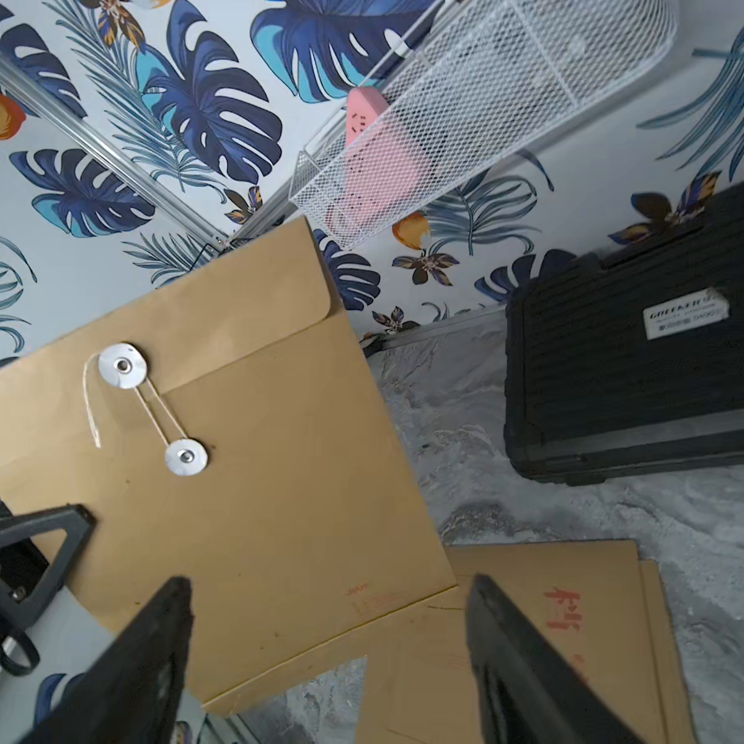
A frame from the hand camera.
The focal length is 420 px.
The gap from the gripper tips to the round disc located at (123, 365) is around 6.7 inches.
